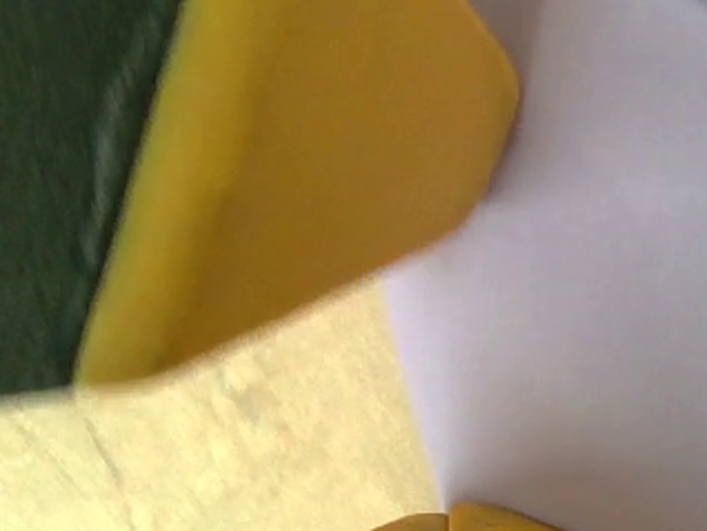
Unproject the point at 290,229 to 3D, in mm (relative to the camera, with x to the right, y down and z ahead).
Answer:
(-4, -2, 56)

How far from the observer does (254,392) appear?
0.377 ft

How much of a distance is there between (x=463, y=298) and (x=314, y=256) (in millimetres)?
31

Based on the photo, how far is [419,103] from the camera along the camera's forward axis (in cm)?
6.2

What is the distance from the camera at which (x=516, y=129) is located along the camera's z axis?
7.8 cm

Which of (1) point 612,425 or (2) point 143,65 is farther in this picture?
(1) point 612,425

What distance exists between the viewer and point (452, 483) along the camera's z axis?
0.309 ft

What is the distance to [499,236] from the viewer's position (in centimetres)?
8.2

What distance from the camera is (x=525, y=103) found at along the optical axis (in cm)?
7.6

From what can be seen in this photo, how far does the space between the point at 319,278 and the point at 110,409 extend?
9.1cm

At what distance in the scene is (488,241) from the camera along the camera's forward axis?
83mm

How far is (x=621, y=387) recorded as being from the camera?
76 millimetres

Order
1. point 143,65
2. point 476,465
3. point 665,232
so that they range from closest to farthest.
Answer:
1. point 143,65
2. point 665,232
3. point 476,465

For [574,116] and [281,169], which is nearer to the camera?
[281,169]

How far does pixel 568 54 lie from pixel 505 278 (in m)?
0.022

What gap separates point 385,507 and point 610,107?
0.055m

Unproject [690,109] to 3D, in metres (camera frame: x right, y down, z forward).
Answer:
(0.026, -0.012, 0.066)

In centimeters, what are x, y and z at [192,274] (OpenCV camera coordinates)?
(-0.9, 0.0, 5.1)

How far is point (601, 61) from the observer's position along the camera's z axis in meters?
0.070

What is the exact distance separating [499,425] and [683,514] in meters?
0.020

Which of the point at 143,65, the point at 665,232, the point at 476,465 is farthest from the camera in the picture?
the point at 476,465

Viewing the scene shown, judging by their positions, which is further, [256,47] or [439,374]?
[439,374]
